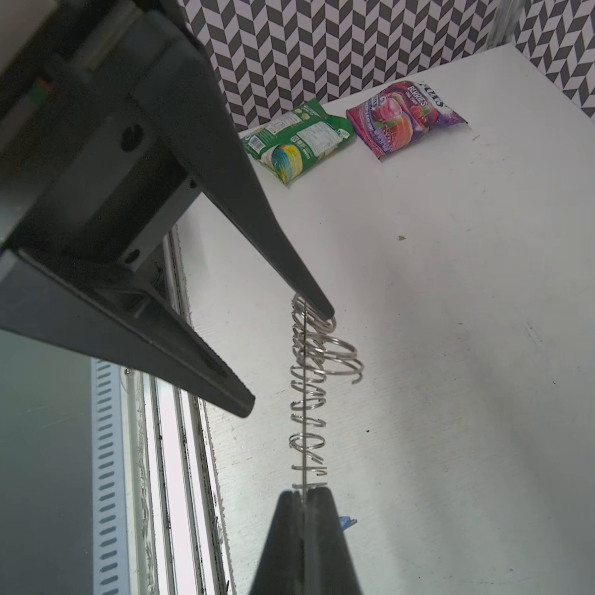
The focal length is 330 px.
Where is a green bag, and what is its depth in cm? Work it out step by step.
Position in the image: (297, 139)
Endpoints: (262, 161), (331, 115)
Size in pixels = √((331 - 262)² + (161 - 115)²) = 83 px
True size ≈ 15.1 cm
Depth = focal length × true size / size in pixels = 330 × 15.1 / 83 = 60.0 cm
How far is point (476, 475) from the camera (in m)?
0.349
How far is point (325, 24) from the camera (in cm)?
53.3
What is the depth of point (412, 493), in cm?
34.9
